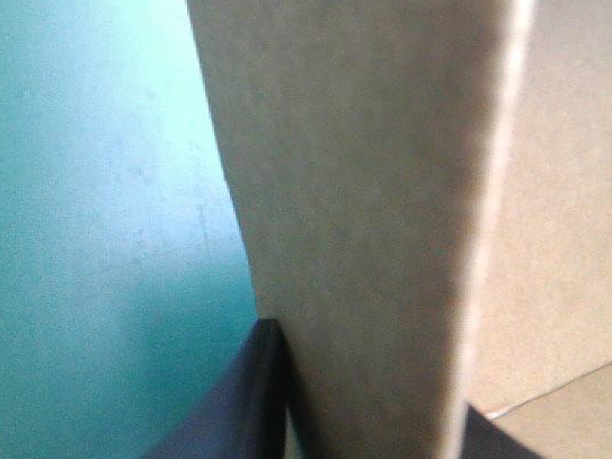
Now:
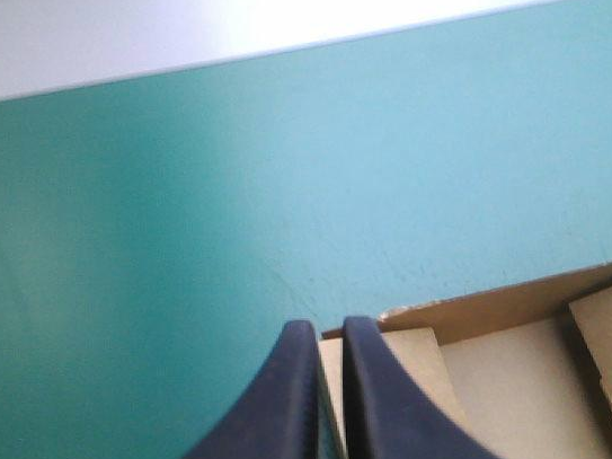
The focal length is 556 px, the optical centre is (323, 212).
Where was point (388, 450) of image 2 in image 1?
on the gripper
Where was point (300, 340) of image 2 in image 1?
on the gripper
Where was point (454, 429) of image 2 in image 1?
on the gripper
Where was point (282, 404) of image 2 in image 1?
on the gripper
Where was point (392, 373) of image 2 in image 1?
on the gripper
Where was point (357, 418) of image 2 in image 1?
on the gripper
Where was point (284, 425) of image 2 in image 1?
on the gripper
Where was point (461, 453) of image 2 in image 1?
on the gripper
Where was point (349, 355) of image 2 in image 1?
on the gripper
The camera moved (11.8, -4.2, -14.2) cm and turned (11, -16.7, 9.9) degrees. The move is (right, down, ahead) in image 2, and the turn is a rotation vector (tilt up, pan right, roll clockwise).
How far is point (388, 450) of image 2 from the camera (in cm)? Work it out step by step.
Match in image 1: it moves with the camera, so can't triangulate
Depth by eye ≈ 7.0 cm
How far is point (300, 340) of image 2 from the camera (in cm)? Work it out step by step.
Match in image 1: it moves with the camera, so can't triangulate
Depth by eye ≈ 10.4 cm
